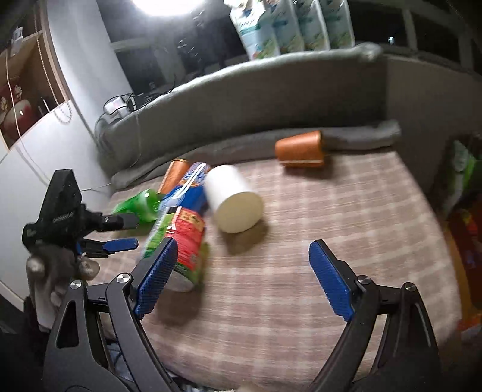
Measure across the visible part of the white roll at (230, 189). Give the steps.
Real size: about 10.8 cm
Edges: (221, 165), (246, 229)
Size in the image = sqrt((246 - 221)^2 + (229 - 165)^2) = 69 px
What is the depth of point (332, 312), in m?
0.151
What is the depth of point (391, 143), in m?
0.271
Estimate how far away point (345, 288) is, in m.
0.065
